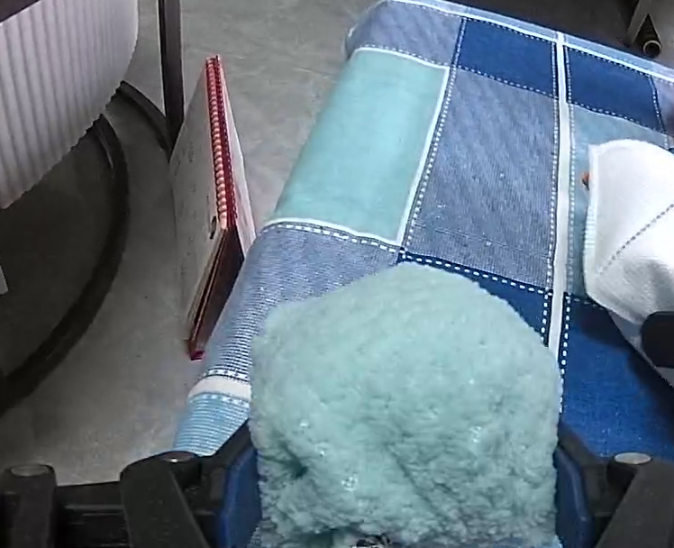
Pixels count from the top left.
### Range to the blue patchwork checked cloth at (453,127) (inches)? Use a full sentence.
The blue patchwork checked cloth at (453,127) sits 11.8 inches from the camera.

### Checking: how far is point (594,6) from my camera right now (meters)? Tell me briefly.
In camera coordinates, point (594,6) has a depth of 1.282 meters.

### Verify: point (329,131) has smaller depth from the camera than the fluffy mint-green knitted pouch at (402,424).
No

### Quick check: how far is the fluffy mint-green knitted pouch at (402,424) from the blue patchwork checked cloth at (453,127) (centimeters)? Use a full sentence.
The direct distance between the fluffy mint-green knitted pouch at (402,424) and the blue patchwork checked cloth at (453,127) works out to 21.3 centimeters.

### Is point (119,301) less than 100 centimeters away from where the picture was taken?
Yes

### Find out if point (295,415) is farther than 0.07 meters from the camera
Yes

